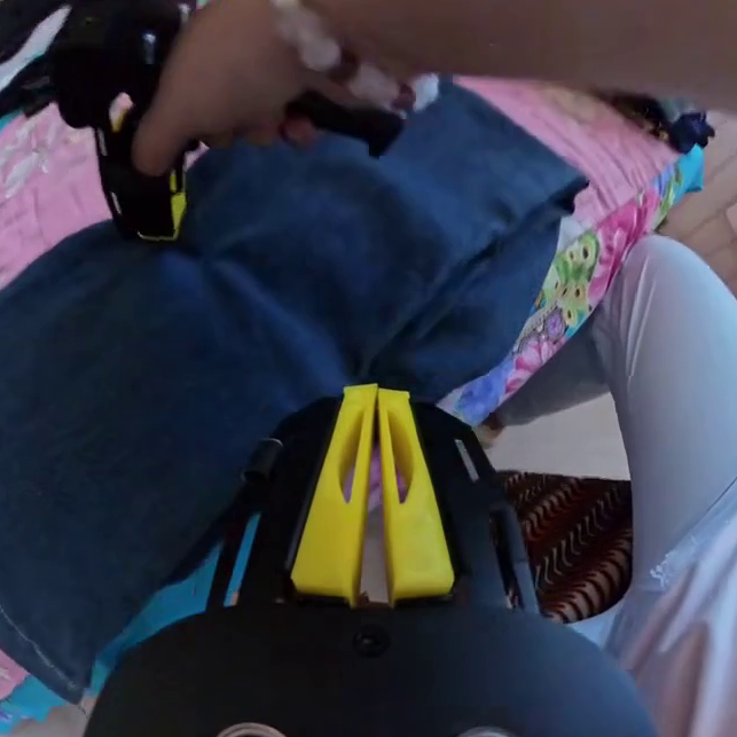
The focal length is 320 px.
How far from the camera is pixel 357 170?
19.1 cm

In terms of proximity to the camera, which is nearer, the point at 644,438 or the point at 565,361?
the point at 644,438

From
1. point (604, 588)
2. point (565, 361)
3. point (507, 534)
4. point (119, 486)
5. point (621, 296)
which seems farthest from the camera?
point (565, 361)

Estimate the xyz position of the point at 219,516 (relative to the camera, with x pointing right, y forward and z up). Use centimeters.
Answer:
(-7.3, 13.7, -7.0)

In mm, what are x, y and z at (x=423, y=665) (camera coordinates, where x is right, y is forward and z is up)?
(8, 38, -48)

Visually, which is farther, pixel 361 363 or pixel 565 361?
pixel 565 361

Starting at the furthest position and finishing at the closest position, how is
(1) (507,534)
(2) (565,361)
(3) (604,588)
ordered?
(2) (565,361) > (3) (604,588) > (1) (507,534)

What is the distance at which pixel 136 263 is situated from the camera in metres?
0.164

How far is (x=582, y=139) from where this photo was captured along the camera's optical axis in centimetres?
26.9

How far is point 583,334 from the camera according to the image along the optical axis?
356mm

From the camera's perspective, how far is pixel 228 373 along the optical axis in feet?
0.508

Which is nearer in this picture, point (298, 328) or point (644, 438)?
point (298, 328)

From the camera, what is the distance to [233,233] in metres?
0.175

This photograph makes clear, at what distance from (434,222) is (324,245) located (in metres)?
0.066

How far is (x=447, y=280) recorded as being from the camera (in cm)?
17.8

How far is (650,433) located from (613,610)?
0.159 metres

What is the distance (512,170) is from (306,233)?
0.533 feet

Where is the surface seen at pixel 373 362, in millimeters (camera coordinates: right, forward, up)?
(2, 172, 3)

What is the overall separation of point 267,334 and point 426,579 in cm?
13.7

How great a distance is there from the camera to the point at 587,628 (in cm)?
15.4

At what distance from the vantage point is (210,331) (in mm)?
159

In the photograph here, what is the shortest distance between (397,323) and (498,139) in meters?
0.193

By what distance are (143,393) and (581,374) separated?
488 millimetres
